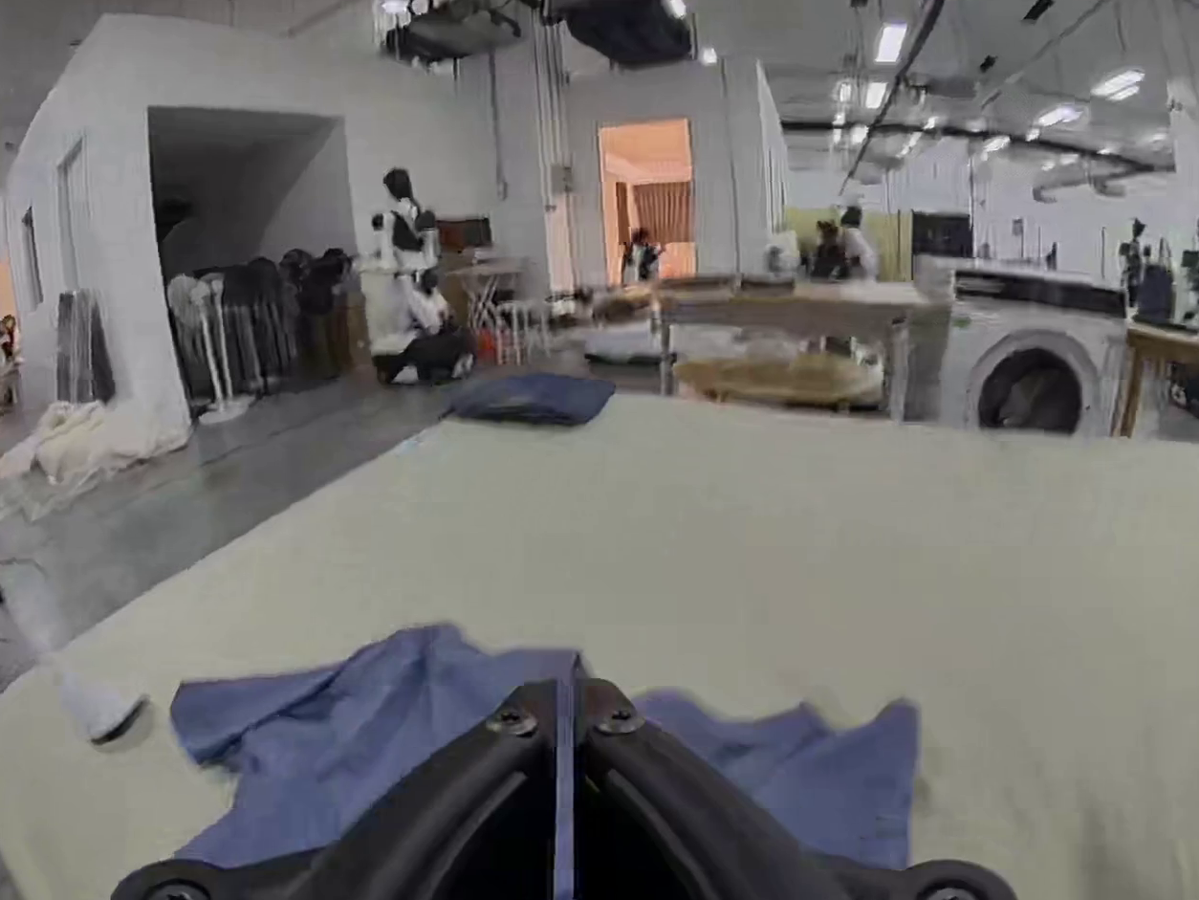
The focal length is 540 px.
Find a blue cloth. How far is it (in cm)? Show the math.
Location: (507, 397)
Opposite edges: (461, 392), (604, 403)
Span in the image = sqrt((604 - 461)^2 + (403 - 392)^2) = 143 px
Real span ≈ 28.0 cm
Depth = focal length * real span / span in the image = 540 * 28.0 / 143 = 105.7 cm
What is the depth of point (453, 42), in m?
4.89
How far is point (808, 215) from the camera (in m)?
6.68
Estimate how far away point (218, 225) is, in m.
5.24
